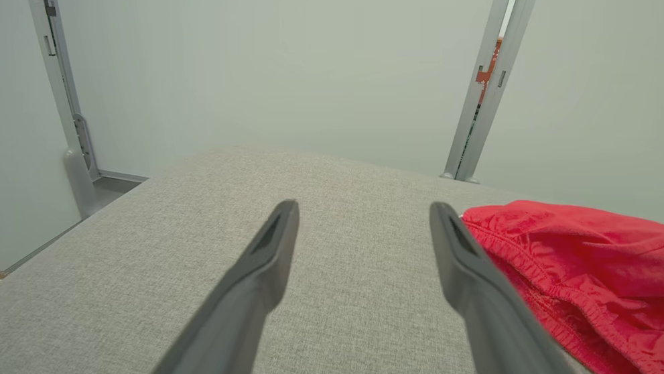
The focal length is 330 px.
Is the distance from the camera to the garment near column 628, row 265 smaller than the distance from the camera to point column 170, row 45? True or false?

True

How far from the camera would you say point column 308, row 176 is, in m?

0.444 metres

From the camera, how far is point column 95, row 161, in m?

0.996 metres

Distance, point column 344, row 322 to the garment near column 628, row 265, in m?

0.231 metres

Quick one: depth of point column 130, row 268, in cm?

28.2 centimetres

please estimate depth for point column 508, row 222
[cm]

28.6 centimetres

